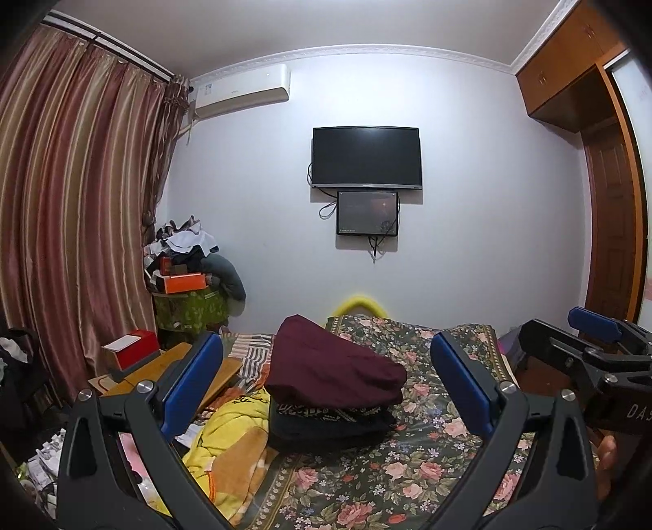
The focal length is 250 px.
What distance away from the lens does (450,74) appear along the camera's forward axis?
54.47 inches

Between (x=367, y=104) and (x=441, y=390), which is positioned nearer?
(x=441, y=390)

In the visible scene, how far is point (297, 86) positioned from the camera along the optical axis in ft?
5.21

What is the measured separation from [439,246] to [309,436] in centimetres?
147.6

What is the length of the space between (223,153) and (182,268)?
38.29 inches

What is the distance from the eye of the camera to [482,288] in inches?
60.82

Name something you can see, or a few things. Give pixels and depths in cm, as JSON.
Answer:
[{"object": "floral bedspread", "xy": [407, 468], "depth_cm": 33.4}, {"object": "folded dark garment", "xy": [330, 424], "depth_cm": 42.8}, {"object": "cluttered green stand", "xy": [189, 306], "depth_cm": 141.1}, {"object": "TV", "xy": [366, 157], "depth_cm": 152.4}, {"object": "folded maroon garment", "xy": [332, 369], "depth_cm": 43.8}, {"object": "yellow blanket", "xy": [229, 448], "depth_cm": 39.5}]

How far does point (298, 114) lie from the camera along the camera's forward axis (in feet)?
5.31

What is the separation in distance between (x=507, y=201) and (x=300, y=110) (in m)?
1.68

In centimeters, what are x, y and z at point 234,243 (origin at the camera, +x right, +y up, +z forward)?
(-69.6, 14.5, 179.4)

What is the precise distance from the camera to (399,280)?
64.64 inches

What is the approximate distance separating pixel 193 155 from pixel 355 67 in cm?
151.5

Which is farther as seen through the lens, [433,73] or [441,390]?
[433,73]

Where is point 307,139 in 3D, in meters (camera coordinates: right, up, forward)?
(-0.138, 0.875, 1.632)

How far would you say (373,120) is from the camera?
5.055ft

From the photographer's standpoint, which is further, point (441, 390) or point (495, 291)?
point (495, 291)

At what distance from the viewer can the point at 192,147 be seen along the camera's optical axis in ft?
5.85

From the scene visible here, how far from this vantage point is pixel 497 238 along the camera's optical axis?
1.49 m
